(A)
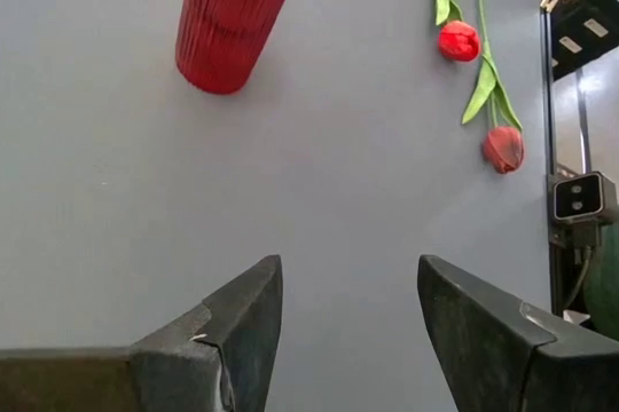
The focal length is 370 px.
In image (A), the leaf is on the right.
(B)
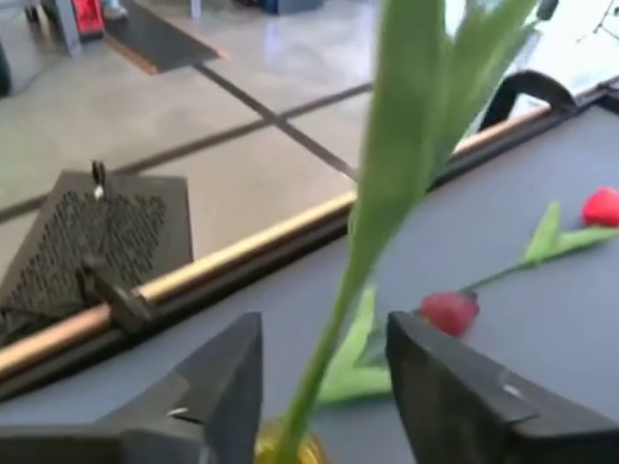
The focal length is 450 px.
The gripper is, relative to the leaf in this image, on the left.
